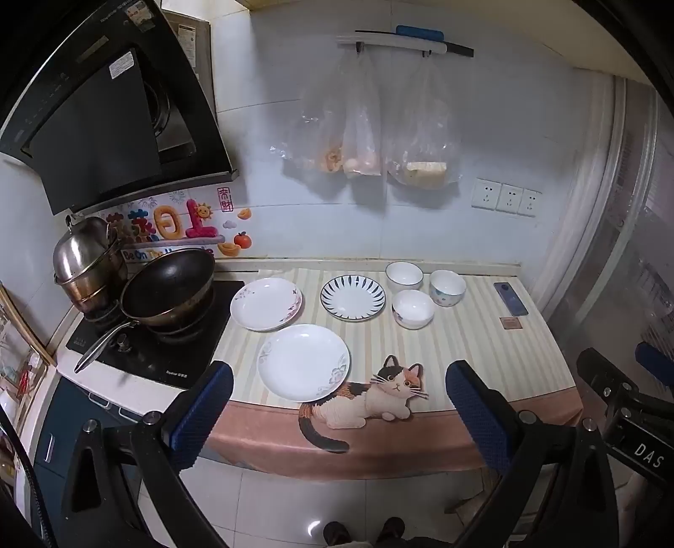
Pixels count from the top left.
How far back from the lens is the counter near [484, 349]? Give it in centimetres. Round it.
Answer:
57 cm, roughly.
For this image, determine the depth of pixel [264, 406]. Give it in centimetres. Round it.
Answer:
Estimated at 47 cm.
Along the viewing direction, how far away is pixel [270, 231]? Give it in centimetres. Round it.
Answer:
The depth is 72 cm.
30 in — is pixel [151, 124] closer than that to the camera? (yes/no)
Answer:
yes
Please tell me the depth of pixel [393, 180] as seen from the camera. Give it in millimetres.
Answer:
Approximately 612 mm.
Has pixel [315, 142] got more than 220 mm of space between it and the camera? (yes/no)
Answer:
yes
